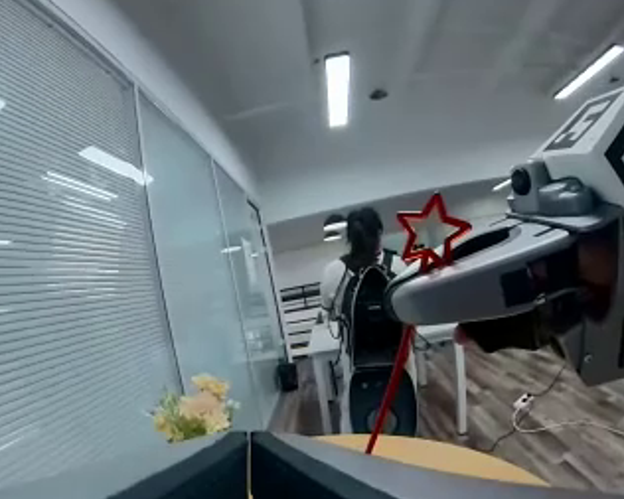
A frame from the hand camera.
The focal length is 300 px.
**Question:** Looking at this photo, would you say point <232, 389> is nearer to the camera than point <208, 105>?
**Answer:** yes

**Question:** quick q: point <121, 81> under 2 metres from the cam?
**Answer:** yes

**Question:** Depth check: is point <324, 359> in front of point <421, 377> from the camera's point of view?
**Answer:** yes

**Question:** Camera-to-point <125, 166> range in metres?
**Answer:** From the lens, point <125, 166> is about 1.09 metres away.

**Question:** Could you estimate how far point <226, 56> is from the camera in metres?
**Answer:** The image puts point <226, 56> at a depth of 2.54 metres.

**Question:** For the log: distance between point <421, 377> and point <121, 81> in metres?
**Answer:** The distance separating point <421, 377> and point <121, 81> is roughly 3.13 metres.

